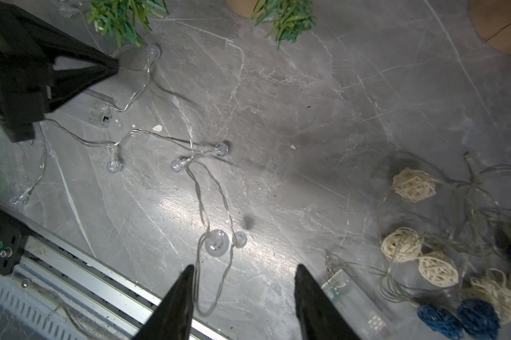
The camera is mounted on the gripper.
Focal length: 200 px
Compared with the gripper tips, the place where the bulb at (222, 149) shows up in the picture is higher.
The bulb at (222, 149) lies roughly 17 centimeters from the fingertips.
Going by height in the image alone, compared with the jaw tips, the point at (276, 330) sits lower.
